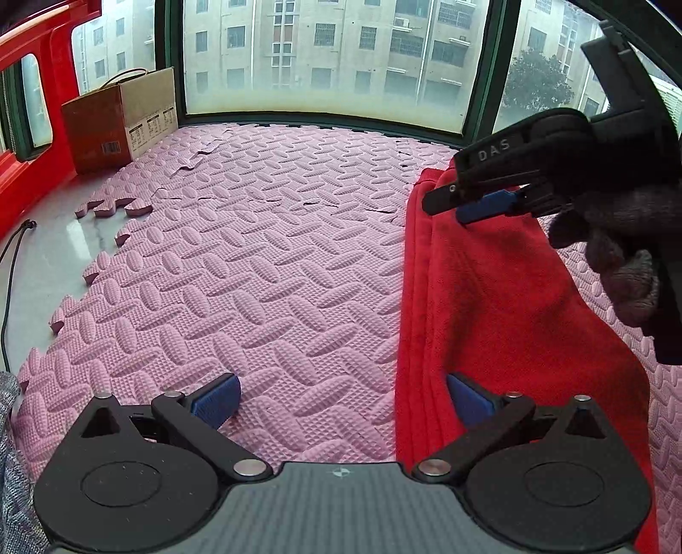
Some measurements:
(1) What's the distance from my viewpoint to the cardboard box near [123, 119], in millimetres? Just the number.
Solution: 330
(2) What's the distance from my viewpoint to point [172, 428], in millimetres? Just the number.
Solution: 74
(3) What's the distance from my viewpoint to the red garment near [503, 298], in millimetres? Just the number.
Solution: 175
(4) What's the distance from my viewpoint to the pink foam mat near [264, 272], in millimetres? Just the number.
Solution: 221
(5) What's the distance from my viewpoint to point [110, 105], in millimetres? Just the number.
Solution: 308
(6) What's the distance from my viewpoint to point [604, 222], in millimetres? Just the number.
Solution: 117
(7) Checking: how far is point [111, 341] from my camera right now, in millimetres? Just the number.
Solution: 165
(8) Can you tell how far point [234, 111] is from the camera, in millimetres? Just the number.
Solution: 523
